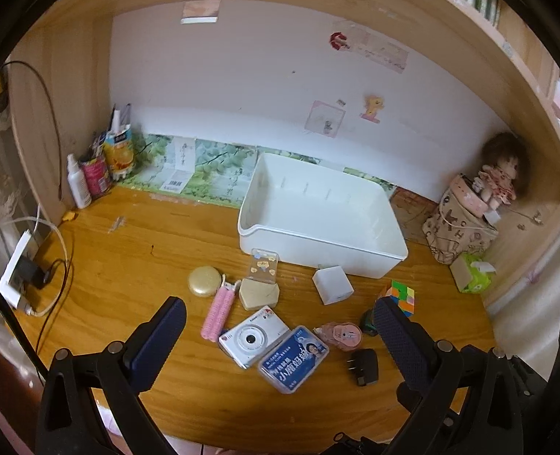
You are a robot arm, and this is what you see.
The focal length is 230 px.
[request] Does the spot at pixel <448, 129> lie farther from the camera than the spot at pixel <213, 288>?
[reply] yes
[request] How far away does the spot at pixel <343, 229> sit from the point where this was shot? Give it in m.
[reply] 0.504 meters
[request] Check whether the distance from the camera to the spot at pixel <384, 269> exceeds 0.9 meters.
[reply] no
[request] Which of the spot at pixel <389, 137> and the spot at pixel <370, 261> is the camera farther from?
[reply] the spot at pixel <389, 137>
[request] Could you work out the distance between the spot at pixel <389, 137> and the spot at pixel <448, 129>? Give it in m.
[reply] 0.169 meters
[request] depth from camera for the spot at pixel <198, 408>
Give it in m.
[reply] 0.203 meters
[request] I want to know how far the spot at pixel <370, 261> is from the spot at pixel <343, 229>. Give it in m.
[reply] 0.145 meters
